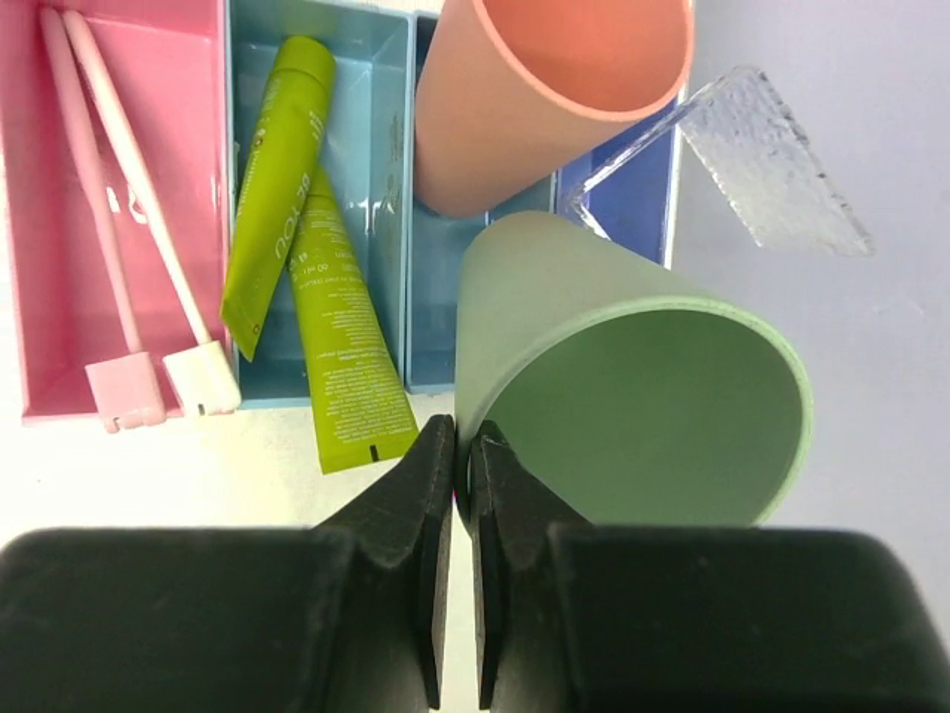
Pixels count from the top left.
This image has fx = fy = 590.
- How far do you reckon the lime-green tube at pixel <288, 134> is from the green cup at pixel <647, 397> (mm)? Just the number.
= 182
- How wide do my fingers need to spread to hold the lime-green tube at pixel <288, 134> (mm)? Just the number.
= 26
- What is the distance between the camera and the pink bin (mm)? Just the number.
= 265
